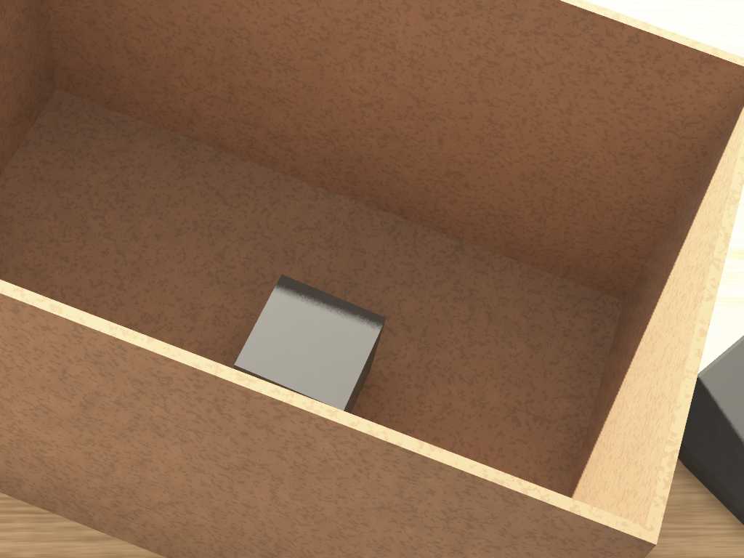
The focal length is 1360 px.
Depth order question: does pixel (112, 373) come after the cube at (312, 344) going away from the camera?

no

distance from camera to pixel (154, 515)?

51 centimetres or so.

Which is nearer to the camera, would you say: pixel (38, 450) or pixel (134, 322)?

Pixel (38, 450), by the look of it.

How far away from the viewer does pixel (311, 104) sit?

Roughly 60 centimetres.

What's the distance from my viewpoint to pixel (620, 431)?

Somewhere near 51 centimetres.

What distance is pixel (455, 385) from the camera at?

Maybe 60 centimetres.

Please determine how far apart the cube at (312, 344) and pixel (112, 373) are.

Straight line: 14 centimetres.

